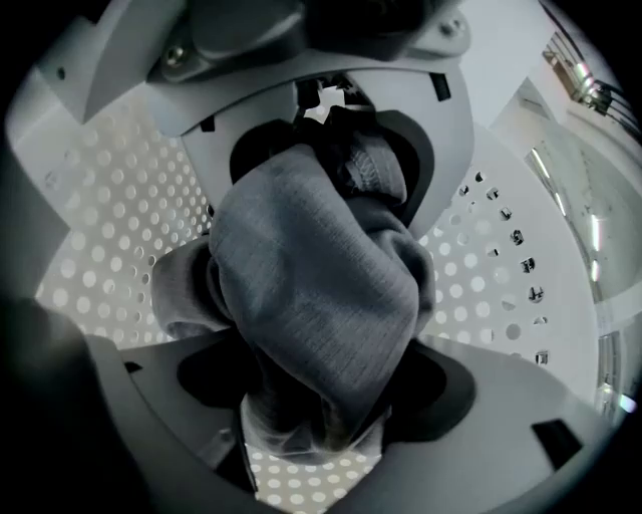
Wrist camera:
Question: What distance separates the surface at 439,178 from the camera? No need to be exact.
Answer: 57 millimeters

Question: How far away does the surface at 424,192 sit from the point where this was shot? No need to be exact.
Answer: 64 millimeters

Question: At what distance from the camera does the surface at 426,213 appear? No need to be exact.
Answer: 72 millimeters

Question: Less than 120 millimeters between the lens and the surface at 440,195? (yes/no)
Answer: yes

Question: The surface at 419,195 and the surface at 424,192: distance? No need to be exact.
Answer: 3 millimeters

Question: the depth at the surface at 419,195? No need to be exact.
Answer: 66 millimeters

